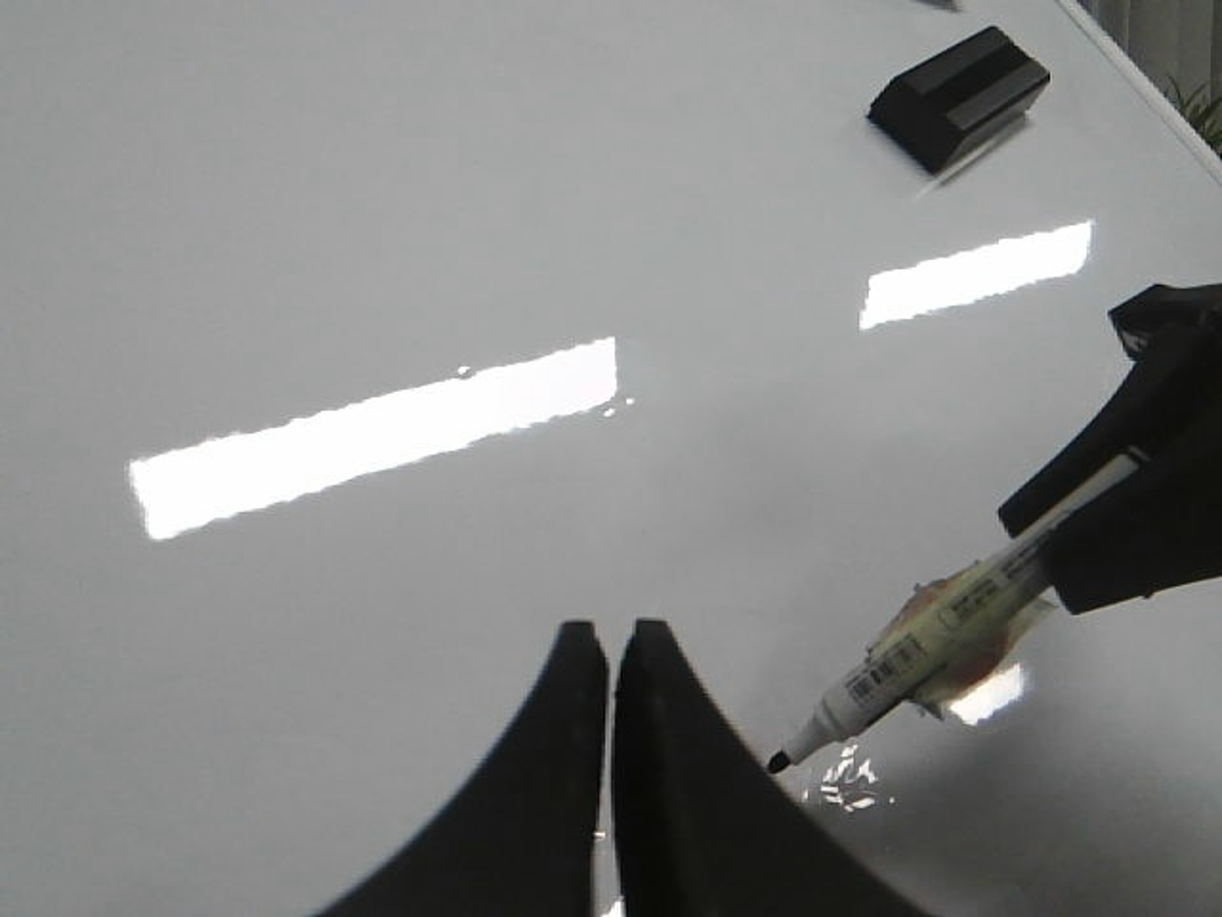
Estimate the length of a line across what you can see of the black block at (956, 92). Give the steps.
Real size ≈ 5.2 cm
Endpoints: (929, 59), (990, 135)
Apparent size = √((990 - 929)² + (135 - 59)²) = 97 px
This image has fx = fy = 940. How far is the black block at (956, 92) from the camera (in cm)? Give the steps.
Distance = focal length · real size / apparent size = 940 · 5.2 / 97 = 50.4 cm
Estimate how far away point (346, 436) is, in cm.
30.1
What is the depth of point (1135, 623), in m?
0.378
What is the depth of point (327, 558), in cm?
27.9
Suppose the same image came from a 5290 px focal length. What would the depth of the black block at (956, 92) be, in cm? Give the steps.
Distance = focal length · real size / apparent size = 5290 · 5.2 / 97 = 283.6 cm
